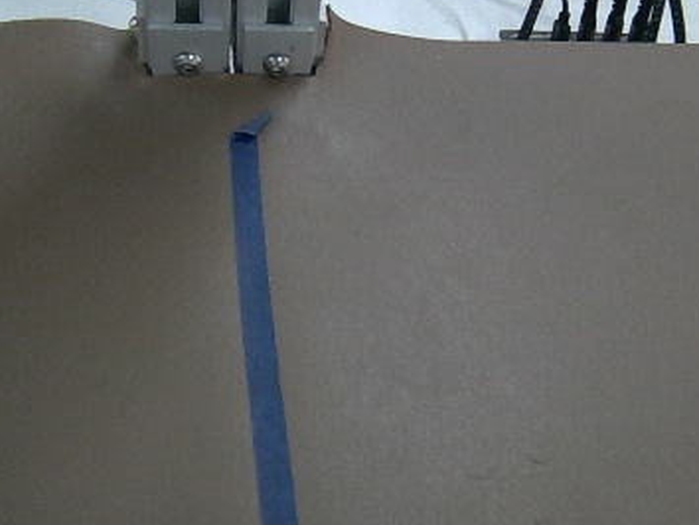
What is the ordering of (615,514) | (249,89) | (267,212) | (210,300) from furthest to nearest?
(249,89) → (267,212) → (210,300) → (615,514)

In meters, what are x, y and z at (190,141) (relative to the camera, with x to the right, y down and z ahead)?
(-0.057, -0.043, 0.332)

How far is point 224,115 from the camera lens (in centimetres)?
34.3

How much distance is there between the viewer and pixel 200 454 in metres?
0.26

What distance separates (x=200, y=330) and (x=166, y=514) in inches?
2.40

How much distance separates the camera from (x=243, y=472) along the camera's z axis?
25.5 centimetres

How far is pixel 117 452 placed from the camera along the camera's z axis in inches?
9.94

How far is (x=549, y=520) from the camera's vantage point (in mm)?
257

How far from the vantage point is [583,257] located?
0.32 meters

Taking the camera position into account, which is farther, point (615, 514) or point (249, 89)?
point (249, 89)

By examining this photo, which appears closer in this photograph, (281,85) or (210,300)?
(210,300)

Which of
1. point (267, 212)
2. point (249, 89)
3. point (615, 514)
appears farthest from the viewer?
point (249, 89)

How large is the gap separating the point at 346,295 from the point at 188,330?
0.172ft

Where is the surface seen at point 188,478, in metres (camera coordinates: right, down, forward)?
(-0.044, 0.060, 0.251)

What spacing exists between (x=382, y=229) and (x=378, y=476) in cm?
9.4

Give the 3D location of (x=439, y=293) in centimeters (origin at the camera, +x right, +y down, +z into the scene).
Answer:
(3.0, 1.0, 30.4)

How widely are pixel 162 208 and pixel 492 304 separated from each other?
115 mm

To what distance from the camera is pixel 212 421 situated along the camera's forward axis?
0.863ft

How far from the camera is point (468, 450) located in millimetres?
268

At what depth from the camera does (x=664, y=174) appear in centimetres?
35.5

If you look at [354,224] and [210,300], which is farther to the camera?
[354,224]

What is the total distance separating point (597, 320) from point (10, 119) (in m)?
0.21

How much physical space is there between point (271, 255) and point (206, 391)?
56mm
